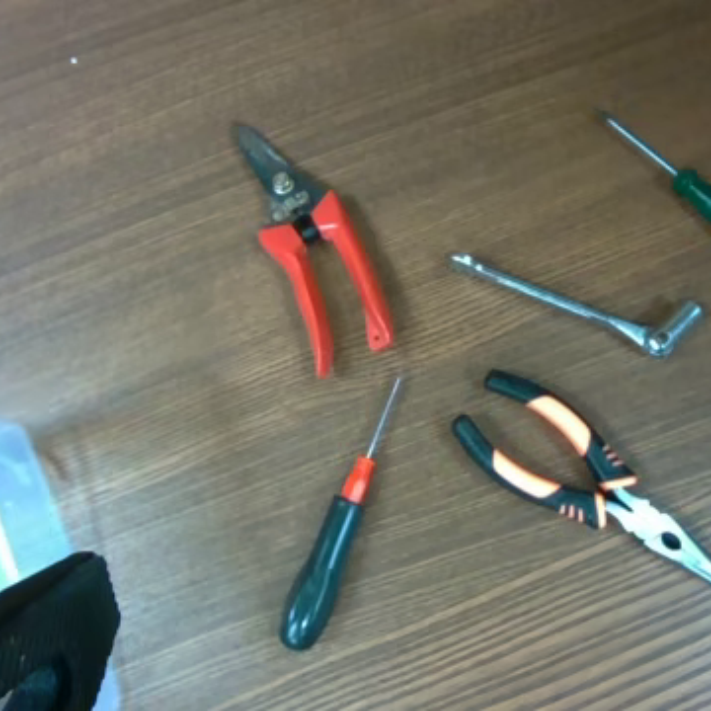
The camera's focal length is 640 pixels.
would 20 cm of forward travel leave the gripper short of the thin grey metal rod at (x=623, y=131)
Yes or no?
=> yes
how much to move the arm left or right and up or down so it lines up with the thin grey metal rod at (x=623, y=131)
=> 11.6 cm right; 3.4 cm up
